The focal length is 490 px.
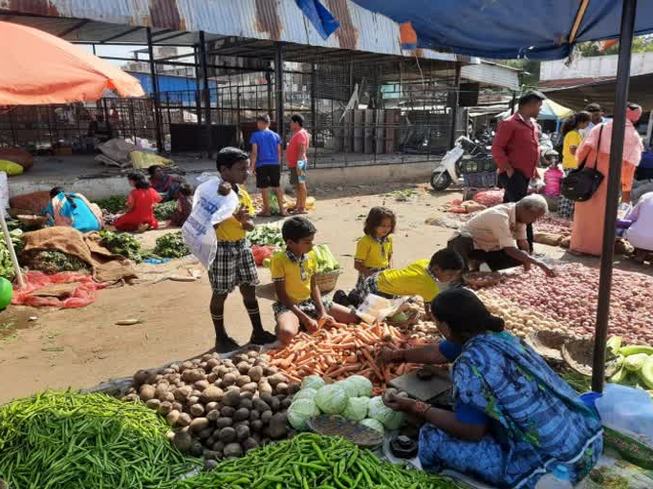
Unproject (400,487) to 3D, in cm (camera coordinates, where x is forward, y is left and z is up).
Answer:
(211, -32, -105)

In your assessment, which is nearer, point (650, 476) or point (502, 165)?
point (650, 476)

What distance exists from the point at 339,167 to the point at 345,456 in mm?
11444

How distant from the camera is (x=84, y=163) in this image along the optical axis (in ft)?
41.6

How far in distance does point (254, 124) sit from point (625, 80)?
12.9m

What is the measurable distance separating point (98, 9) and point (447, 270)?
29.4ft

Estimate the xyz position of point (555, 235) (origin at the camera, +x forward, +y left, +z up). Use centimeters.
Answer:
(761, -358, 14)

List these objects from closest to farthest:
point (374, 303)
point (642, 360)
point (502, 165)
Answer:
point (642, 360) < point (374, 303) < point (502, 165)

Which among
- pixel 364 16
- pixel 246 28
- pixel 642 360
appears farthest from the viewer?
pixel 364 16

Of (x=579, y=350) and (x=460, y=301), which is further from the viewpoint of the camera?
(x=579, y=350)

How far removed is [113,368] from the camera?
4.16 metres

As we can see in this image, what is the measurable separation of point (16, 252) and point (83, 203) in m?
1.52

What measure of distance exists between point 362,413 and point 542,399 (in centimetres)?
111

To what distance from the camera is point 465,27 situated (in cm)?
369

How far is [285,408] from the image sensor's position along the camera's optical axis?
120 inches

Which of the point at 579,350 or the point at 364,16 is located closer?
the point at 579,350

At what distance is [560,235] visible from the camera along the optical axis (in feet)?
24.9

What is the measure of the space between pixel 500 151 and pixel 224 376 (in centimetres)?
473

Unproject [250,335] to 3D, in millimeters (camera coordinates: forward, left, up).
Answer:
(4799, 740, -886)

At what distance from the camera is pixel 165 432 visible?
9.31 feet

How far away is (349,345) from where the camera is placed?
375 cm

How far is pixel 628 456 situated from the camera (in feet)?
8.19

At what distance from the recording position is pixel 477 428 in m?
2.29
